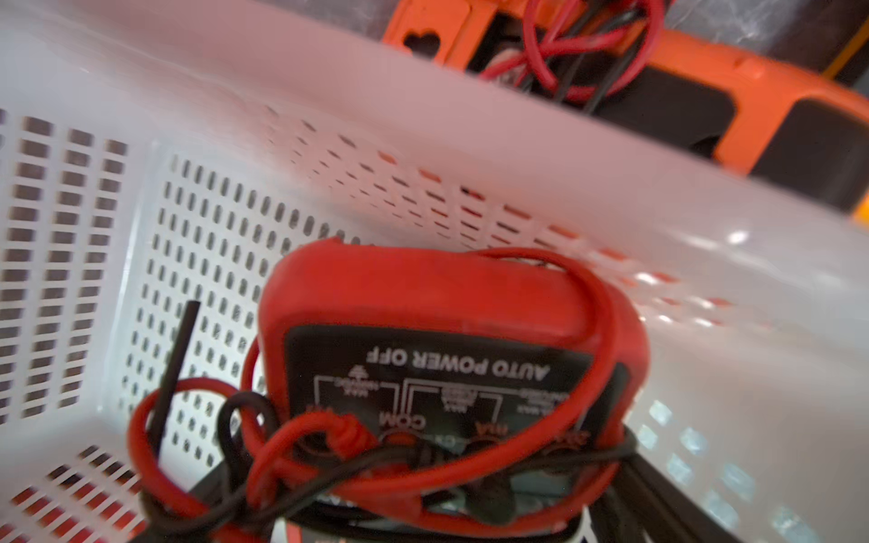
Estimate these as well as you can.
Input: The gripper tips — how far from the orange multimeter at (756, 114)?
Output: The fingertips are 128 mm from the orange multimeter at (756, 114).
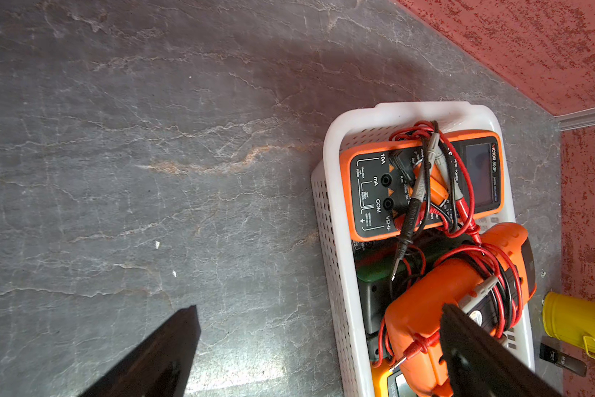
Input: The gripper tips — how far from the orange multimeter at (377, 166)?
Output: The fingertips are 135 mm from the orange multimeter at (377, 166).
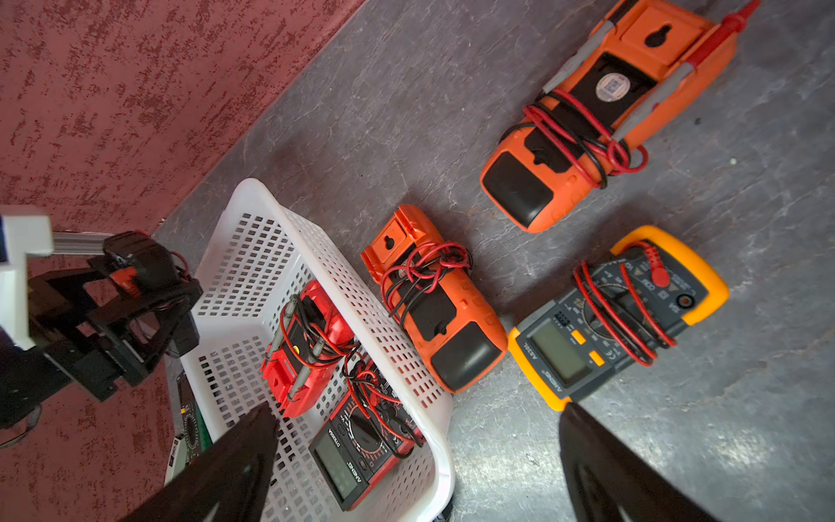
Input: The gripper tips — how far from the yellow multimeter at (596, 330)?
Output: The fingertips are 180 mm from the yellow multimeter at (596, 330).
